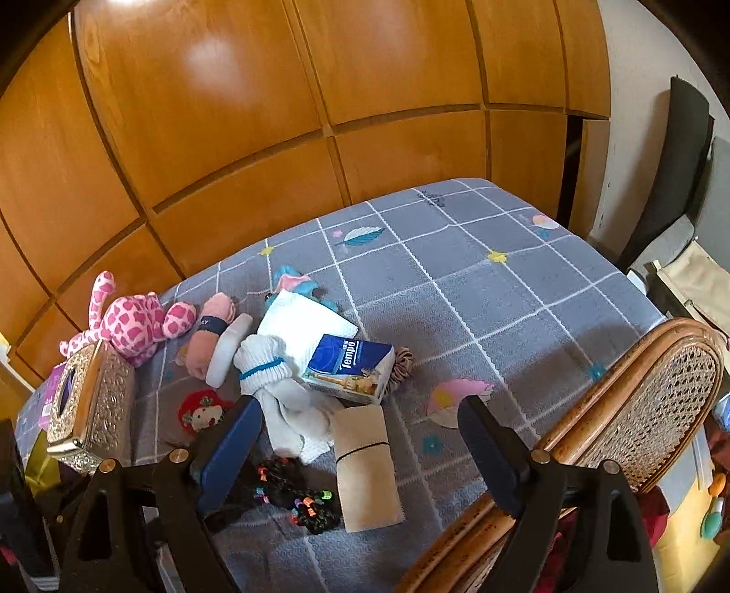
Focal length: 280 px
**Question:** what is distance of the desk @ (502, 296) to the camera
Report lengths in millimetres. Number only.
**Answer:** 306

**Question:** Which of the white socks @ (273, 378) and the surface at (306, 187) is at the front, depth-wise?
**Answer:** white socks @ (273, 378)

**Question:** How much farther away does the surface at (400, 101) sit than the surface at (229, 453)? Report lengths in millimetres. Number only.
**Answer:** 354

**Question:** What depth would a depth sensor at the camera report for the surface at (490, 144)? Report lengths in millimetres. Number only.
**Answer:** 545

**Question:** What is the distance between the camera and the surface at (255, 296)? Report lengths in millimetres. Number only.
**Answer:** 401

